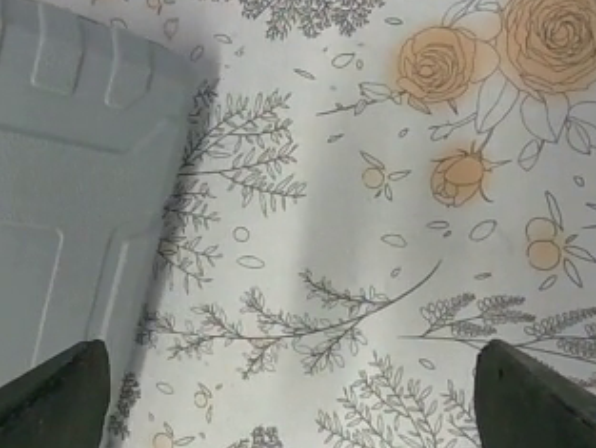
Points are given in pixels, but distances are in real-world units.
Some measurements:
As the crow flies, the point at [208, 159] to the point at [496, 405] is 182 mm.
Seen from the camera, the point at [347, 233] lies at a depth of 269 mm.
The z-distance from the camera to the point at [496, 405] is 131 mm.
The distance from the point at [73, 389] to the point at [223, 424] is 168 mm.
Relative to the camera, the point at [208, 159] sits at a depth of 290 mm.
Looking through the camera, the point at [73, 389] is about 124 mm away.
The distance from the point at [402, 344] to the point at [347, 233] is 44 mm.
